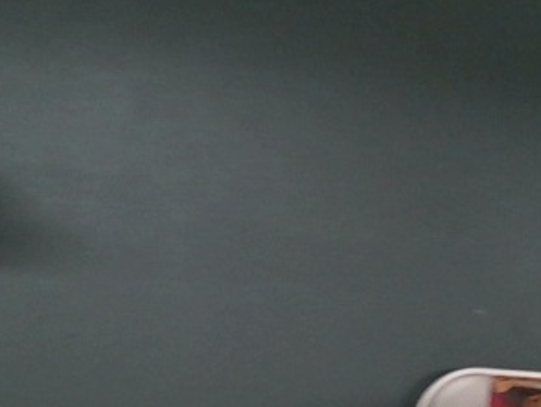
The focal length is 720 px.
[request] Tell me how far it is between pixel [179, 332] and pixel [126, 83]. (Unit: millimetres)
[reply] About 145 millimetres, straight-line.
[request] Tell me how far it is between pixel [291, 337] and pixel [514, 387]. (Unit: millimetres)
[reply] About 126 millimetres, straight-line.
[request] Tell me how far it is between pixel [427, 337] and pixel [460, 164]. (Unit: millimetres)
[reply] About 103 millimetres, straight-line.
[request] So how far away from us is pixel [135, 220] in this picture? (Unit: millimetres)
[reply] About 414 millimetres from the camera.
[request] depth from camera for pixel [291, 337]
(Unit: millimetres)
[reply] It's about 404 millimetres away.
